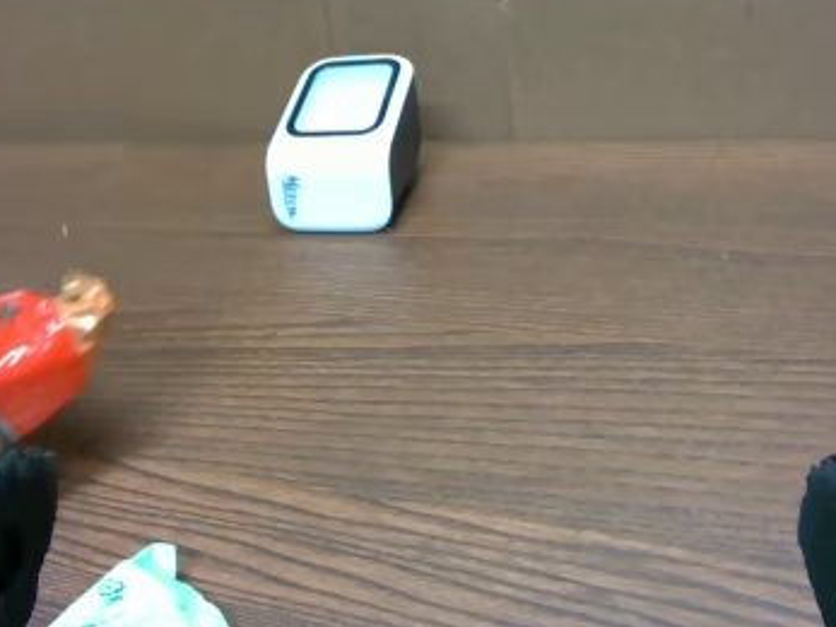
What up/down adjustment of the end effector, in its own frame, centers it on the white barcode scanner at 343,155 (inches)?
The gripper should go 4.4 in down.
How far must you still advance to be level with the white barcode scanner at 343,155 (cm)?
41.4 cm in the pointing direction.
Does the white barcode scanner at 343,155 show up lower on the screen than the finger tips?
No.
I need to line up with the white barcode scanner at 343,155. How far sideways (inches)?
It's 2.2 in to the left.
